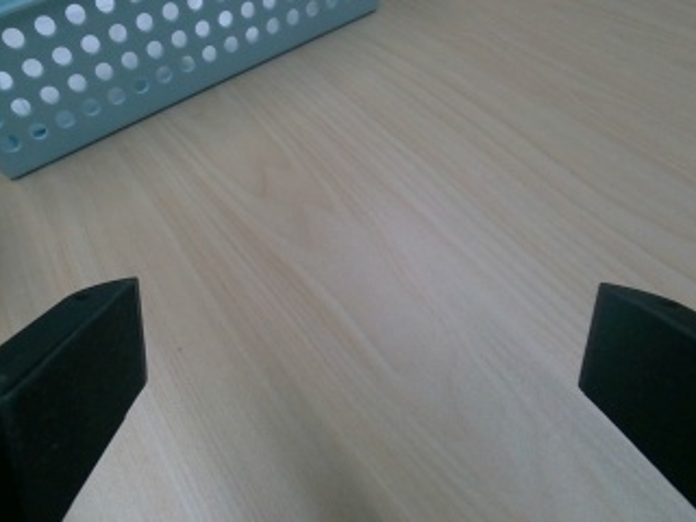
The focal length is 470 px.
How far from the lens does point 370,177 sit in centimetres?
24.8

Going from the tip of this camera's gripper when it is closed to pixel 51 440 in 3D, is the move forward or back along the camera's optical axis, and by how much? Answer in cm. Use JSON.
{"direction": "back", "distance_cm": 5.3}

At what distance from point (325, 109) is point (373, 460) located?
19.7cm

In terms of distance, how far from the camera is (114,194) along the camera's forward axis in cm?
24.6

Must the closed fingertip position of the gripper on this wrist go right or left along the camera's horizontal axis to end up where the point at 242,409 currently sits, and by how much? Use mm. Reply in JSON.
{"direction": "left", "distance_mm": 41}

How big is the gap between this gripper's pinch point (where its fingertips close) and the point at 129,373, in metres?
0.053

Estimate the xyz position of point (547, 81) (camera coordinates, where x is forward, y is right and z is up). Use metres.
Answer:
(0.289, 0.118, 0.107)

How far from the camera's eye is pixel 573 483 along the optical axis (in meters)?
0.163

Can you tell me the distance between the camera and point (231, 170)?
0.253 m

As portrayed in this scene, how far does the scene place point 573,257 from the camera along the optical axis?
216 millimetres

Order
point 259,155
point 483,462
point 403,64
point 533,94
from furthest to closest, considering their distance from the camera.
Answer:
point 403,64, point 533,94, point 259,155, point 483,462

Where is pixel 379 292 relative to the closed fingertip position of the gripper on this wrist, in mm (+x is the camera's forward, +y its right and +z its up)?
(95, 13, -7)

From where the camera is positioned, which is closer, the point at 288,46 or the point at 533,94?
the point at 533,94

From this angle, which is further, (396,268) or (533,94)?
(533,94)

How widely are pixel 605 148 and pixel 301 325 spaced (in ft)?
0.605

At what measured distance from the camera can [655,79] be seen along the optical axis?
0.941 feet

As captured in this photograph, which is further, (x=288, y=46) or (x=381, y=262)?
(x=288, y=46)

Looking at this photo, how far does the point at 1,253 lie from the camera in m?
0.225

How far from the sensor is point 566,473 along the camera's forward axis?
0.541 feet

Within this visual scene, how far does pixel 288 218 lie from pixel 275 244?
17mm

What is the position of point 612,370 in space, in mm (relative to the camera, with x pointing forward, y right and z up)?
(89, 48, -20)

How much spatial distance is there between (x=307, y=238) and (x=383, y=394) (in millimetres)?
83

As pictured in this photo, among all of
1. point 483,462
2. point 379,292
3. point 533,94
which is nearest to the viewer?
point 483,462

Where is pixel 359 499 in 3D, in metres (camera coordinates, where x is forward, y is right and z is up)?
(0.161, 0.004, -0.081)

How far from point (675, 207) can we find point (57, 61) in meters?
0.306

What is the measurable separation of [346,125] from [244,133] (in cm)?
5.9

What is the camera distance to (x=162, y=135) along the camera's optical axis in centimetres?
27.1
